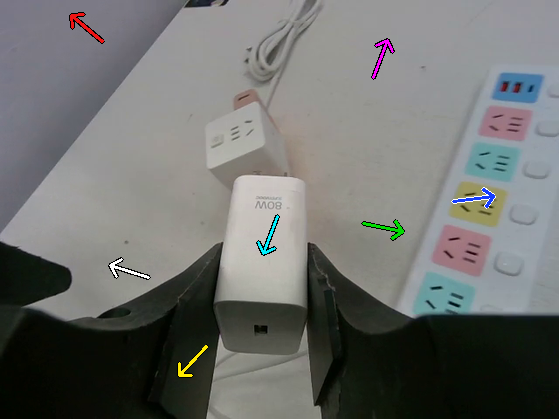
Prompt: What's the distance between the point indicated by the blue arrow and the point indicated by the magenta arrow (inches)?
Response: Around 10.7 inches.

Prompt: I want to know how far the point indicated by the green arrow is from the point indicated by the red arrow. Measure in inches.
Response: Approximately 24.9 inches.

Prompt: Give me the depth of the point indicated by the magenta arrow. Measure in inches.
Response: 17.1 inches, roughly.

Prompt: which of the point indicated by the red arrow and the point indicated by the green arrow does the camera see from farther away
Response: The point indicated by the red arrow, I'd say.

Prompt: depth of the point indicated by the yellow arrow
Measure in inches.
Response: 3.1 inches from the camera.

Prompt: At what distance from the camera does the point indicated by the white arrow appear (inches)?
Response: I'd say 16.2 inches.

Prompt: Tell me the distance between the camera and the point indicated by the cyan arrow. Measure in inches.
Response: The point indicated by the cyan arrow sits about 4.7 inches away.

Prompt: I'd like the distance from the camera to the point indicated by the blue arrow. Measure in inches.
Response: 10.4 inches or so.

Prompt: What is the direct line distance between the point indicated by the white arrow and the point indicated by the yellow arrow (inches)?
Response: My estimate is 15.0 inches.

